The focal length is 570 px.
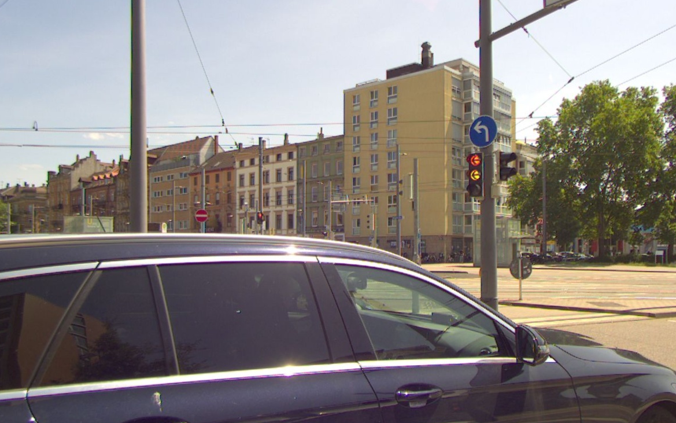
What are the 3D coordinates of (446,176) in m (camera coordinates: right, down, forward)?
(13.12, -4.06, 70.12)

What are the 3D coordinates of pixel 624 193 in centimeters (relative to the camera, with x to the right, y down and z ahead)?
(3323, -190, 6823)

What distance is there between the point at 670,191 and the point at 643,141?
13135 mm

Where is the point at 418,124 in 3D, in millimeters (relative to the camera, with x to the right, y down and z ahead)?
(9917, -10230, 71397)

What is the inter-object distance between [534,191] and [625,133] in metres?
12.2

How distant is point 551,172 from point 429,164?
45.4 ft

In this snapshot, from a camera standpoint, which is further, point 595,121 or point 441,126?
point 441,126

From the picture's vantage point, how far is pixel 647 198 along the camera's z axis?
214ft

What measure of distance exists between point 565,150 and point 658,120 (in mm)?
13388

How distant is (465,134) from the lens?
37.3ft

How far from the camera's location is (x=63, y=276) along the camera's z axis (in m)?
1.77

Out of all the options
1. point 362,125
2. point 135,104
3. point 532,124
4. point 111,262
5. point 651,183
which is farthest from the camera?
point 362,125

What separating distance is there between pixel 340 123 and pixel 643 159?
1457 inches

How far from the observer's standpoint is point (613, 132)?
2320 inches

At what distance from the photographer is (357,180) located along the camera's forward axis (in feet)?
253

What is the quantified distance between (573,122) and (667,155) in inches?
490

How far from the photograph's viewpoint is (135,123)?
29.5 ft

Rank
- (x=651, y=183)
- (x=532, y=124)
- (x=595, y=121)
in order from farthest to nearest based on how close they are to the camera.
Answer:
(x=532, y=124) → (x=651, y=183) → (x=595, y=121)

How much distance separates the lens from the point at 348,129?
78603mm

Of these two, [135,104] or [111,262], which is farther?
[135,104]

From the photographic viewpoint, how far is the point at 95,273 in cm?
180

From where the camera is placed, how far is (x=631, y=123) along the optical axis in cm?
6127

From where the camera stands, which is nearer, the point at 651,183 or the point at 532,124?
the point at 651,183
